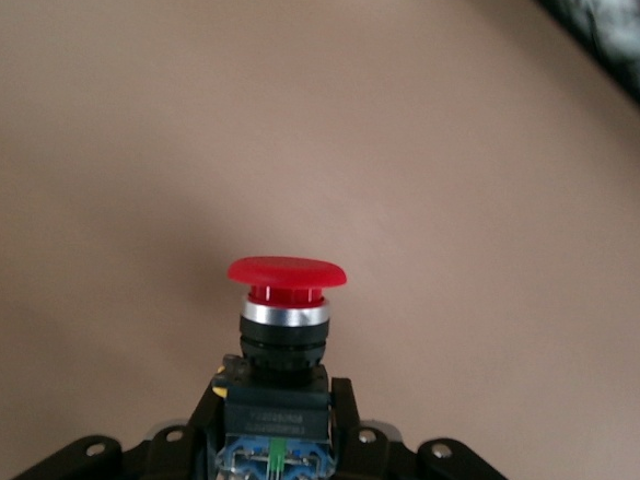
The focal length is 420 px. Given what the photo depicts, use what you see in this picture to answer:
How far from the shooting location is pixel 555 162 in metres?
0.390

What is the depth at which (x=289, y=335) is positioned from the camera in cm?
13.0

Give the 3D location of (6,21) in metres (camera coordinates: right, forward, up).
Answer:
(-0.259, 0.345, 0.180)

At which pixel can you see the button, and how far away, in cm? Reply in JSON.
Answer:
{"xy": [283, 315], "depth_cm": 12.9}

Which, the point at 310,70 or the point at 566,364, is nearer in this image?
the point at 310,70

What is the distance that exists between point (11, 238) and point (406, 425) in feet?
1.263

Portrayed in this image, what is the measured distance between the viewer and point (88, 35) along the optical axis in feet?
1.153

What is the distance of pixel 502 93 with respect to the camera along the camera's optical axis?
0.383 meters

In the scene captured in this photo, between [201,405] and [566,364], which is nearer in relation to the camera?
[201,405]

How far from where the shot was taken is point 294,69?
1.206ft

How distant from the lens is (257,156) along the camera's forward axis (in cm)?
36.7

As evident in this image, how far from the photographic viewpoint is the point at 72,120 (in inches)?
13.87

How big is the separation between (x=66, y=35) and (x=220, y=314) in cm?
26.8

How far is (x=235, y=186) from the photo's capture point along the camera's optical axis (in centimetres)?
36.6

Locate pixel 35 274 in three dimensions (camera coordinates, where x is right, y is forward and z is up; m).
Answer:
(-0.243, 0.353, -0.030)

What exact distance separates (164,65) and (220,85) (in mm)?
50

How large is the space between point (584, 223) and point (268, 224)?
291 millimetres

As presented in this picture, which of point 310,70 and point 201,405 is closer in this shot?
point 201,405
